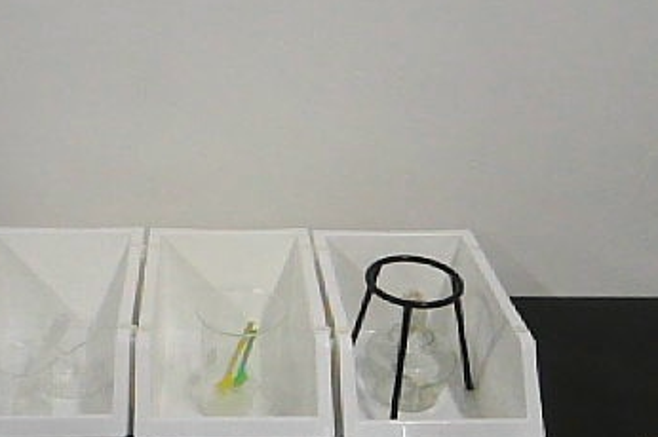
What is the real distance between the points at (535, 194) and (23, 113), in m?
0.522
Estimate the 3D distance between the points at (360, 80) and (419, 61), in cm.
5.8
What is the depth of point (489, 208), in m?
0.961
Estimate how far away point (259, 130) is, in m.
0.927
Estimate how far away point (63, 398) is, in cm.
83.7
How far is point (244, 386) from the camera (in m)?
0.847
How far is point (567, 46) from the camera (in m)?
0.900
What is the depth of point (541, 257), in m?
0.990
